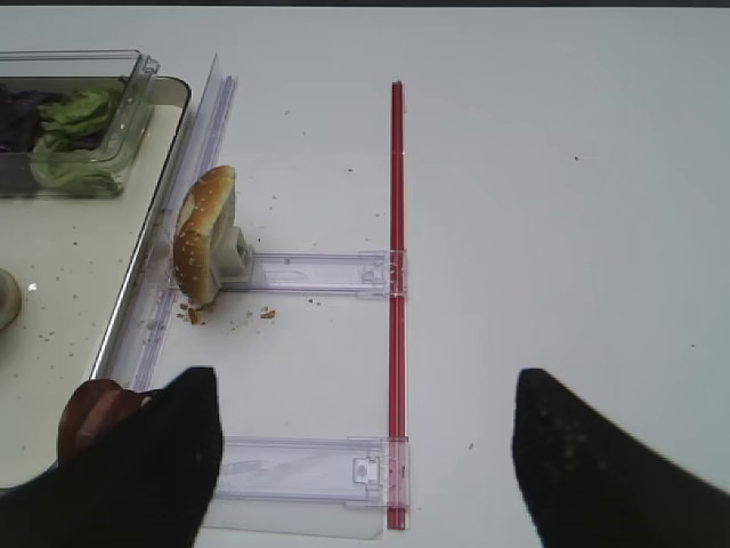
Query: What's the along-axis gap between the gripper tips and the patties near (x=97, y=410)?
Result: Roughly 5.6 inches.
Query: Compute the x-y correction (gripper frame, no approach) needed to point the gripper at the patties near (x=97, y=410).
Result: Left: 5.4 inches / down: 4.1 inches.
